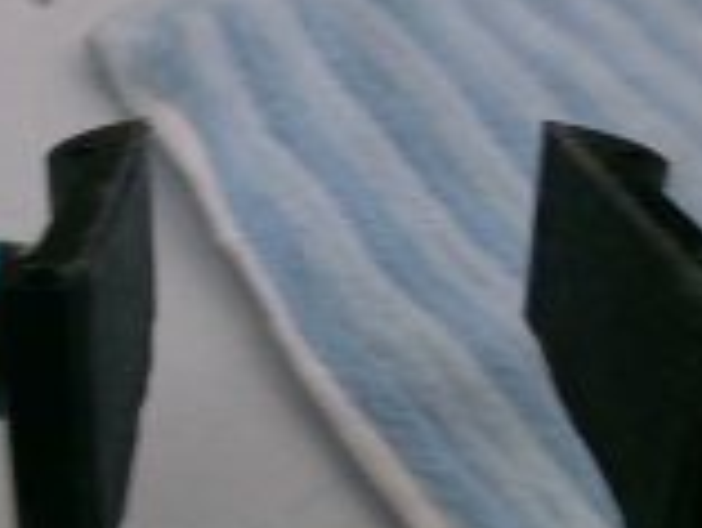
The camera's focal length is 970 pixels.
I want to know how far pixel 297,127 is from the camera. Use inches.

~7.3 inches

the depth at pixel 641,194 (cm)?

~9.0 centimeters

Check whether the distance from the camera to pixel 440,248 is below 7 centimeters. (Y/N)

N

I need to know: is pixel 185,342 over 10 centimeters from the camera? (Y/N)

Y

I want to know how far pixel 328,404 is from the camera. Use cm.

~15.4 centimeters

